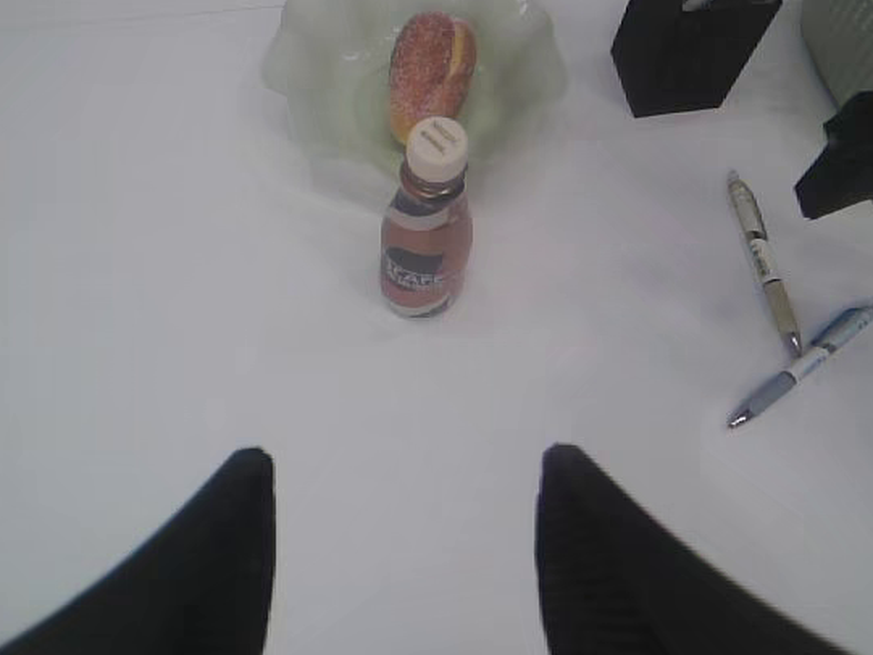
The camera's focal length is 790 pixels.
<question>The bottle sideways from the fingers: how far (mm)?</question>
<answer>It's 16 millimeters to the right.</answer>
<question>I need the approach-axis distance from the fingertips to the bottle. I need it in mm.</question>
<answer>333 millimeters forward.</answer>
